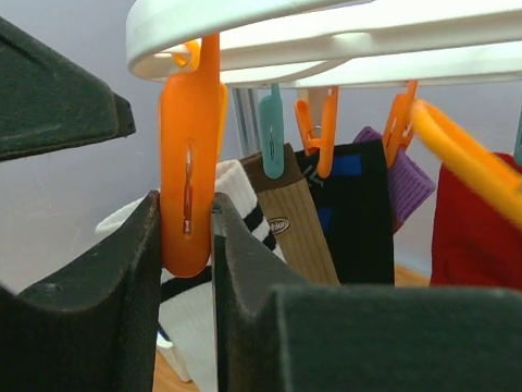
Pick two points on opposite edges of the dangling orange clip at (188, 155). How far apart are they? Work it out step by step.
True size ≈ 1.5 cm
Edge pixels: (161, 155), (216, 155)
Size in pixels = 216 - 161 = 55 px
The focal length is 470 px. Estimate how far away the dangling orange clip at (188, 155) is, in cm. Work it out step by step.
Distance from the camera = focal length × true size / size in pixels = 470 × 1.5 / 55 = 12.8 cm
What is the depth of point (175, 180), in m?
0.125
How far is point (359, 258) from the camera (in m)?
0.362
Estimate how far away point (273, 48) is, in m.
0.176
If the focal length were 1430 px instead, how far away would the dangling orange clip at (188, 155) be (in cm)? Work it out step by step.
Distance from the camera = focal length × true size / size in pixels = 1430 × 1.5 / 55 = 39.0 cm
